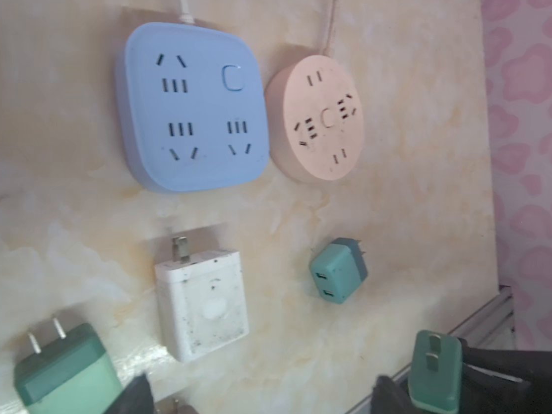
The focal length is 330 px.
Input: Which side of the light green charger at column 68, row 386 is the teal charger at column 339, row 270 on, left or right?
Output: right
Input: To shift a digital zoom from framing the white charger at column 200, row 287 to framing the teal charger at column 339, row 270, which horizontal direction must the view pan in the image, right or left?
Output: right
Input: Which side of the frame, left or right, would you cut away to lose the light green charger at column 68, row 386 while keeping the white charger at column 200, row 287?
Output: left
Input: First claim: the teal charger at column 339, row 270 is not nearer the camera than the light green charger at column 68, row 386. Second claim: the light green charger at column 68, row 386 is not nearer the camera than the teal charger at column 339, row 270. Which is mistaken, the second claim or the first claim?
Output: the second claim
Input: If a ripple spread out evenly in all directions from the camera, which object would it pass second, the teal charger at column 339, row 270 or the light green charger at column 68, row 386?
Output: the teal charger
